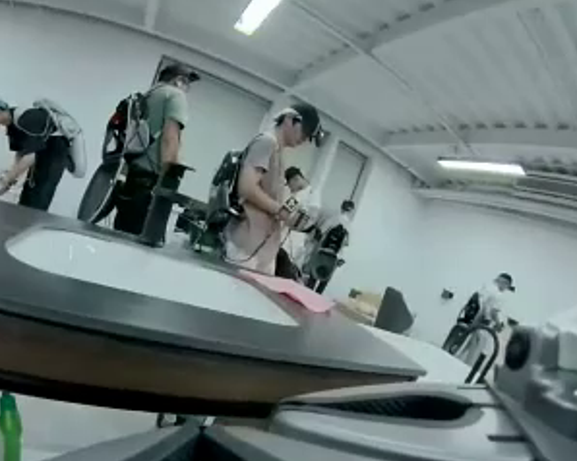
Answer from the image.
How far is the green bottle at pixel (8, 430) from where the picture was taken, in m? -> 0.270 meters
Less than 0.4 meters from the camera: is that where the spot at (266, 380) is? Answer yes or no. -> yes
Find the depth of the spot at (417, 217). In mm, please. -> 5547 millimeters
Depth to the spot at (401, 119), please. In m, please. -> 4.122 meters
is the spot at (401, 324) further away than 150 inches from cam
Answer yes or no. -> no
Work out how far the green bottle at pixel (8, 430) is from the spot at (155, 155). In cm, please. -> 159.5 centimeters
